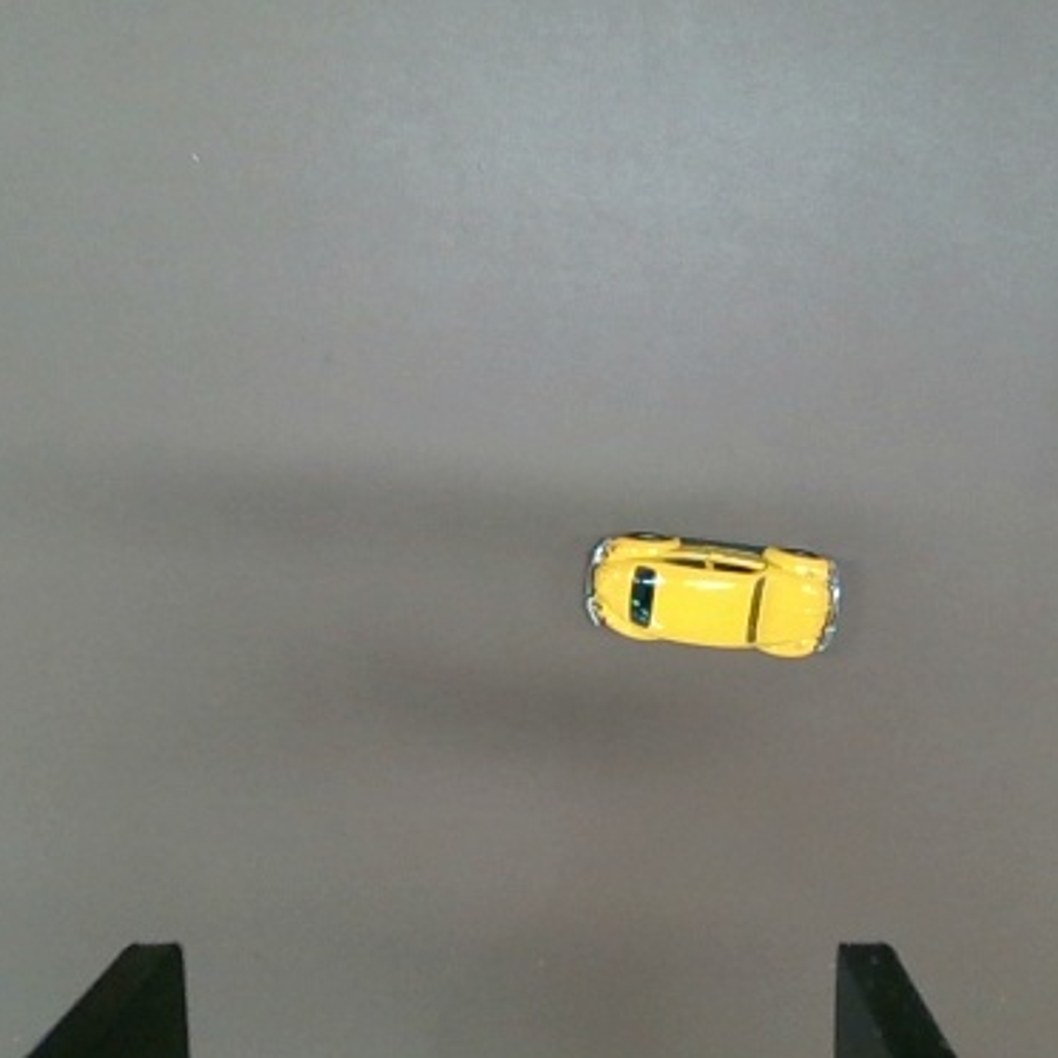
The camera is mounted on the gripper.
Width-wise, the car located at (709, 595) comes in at 0.045 meters.
